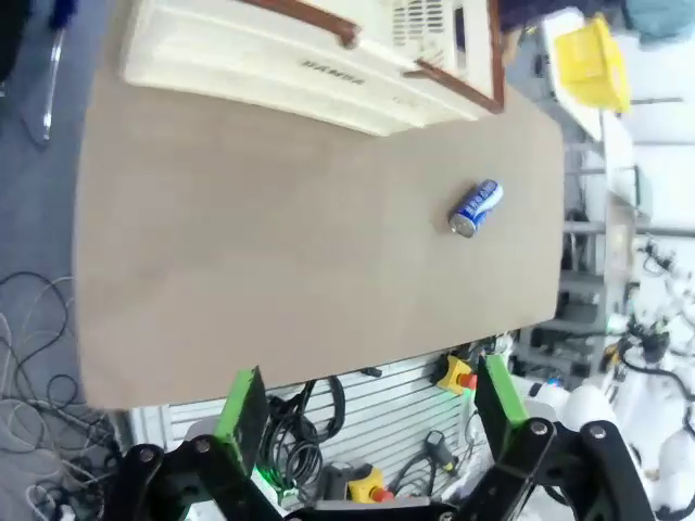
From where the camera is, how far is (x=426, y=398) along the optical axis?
0.930 m

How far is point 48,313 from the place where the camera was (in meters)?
1.075

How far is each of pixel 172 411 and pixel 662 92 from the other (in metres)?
4.715

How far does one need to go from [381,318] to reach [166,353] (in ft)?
1.077

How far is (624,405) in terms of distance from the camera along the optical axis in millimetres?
2137

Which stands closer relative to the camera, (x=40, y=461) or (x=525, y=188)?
(x=525, y=188)

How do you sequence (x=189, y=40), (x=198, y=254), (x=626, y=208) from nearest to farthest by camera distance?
1. (x=189, y=40)
2. (x=198, y=254)
3. (x=626, y=208)

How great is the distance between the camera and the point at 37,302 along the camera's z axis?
3.443ft

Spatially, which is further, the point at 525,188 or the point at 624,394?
the point at 624,394

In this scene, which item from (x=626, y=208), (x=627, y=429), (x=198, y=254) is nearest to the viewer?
(x=198, y=254)

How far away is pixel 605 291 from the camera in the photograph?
6.941 ft

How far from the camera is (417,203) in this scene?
2.089 feet

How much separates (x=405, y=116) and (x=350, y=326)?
0.986 feet

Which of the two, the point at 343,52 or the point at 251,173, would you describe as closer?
the point at 343,52

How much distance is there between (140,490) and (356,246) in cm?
49.7

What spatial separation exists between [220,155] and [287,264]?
15.8 centimetres

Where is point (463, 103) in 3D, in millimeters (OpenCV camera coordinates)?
(128, -183, 403)

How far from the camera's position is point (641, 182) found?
6.883 feet

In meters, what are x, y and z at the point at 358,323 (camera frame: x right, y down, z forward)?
(0.015, 0.085, 0.578)

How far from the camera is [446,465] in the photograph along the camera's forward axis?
97.7 cm

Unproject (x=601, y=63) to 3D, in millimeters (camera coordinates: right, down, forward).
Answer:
(798, -644, 943)

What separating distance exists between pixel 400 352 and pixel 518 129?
0.618 m

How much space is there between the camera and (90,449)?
1151 mm
